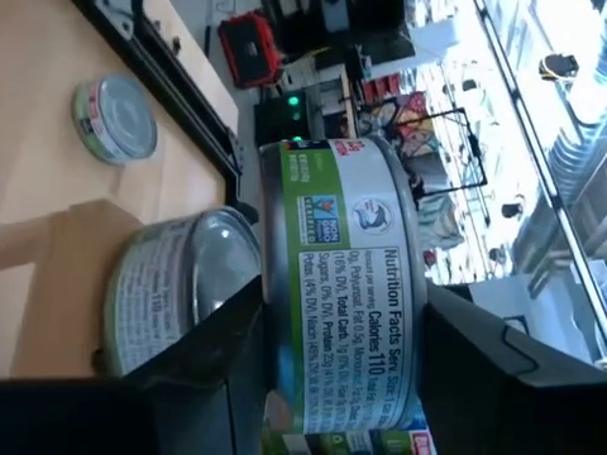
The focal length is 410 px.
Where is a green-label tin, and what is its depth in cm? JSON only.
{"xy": [348, 291], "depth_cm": 8.5}
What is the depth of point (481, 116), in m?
4.36
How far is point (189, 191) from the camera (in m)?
0.56
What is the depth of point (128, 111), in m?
0.40
